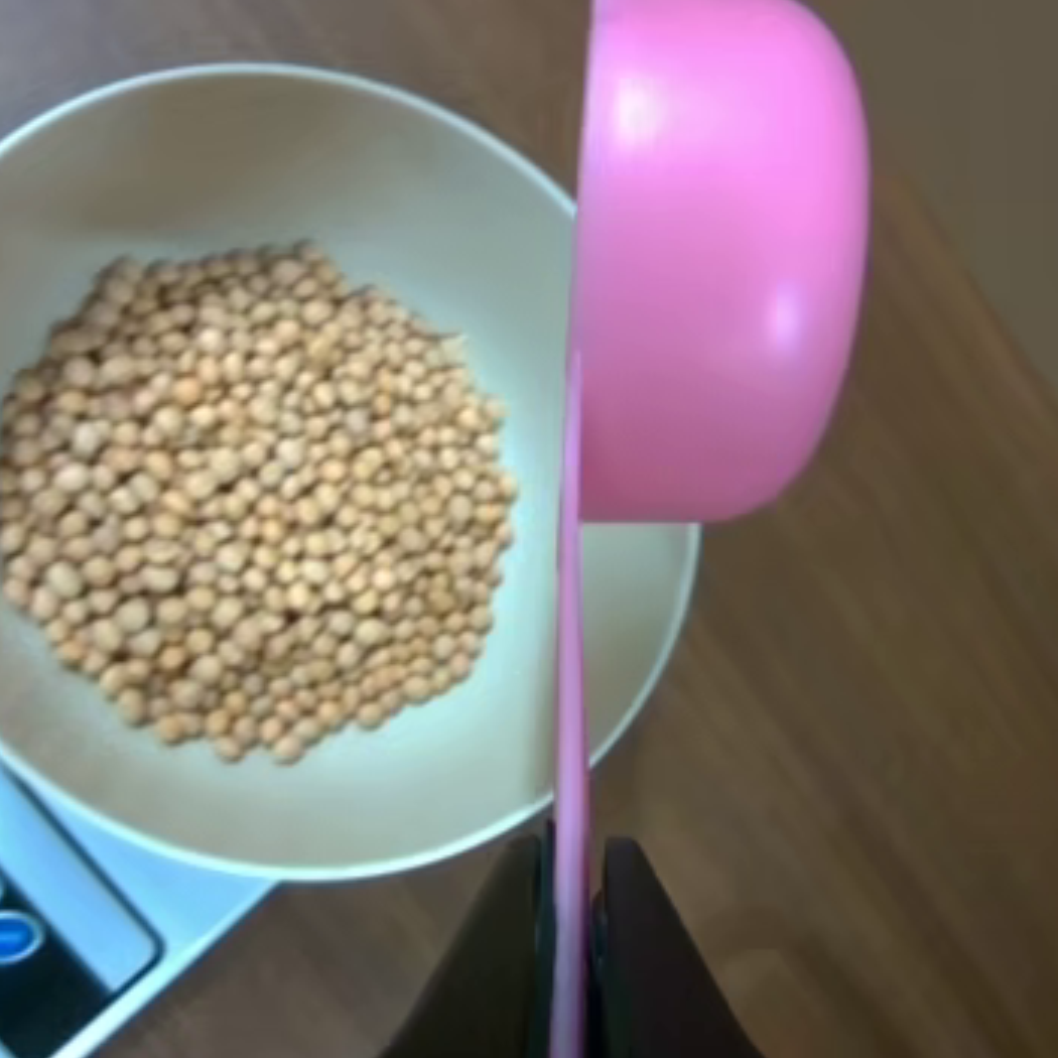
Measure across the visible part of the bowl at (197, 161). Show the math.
Physical size: about 15.8 cm
Opposite edges: (193, 859), (223, 68)
Apparent size = sqrt((223 - 193)^2 + (859 - 68)^2) = 792 px
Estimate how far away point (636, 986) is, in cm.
6.4
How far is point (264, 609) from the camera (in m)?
0.233
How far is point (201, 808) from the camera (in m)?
0.195
